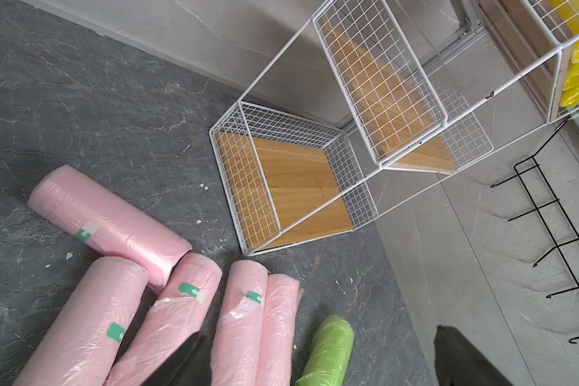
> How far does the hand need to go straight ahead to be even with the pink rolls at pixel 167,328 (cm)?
Along where the gripper points, the separation between its tips and the pink rolls at pixel 167,328 is 12.1cm.
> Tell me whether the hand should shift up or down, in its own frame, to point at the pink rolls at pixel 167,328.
To aim directly at the pink rolls at pixel 167,328, the end effector must shift, in its own frame, down.
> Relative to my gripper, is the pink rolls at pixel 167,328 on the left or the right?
The pink rolls at pixel 167,328 lies to the gripper's left.
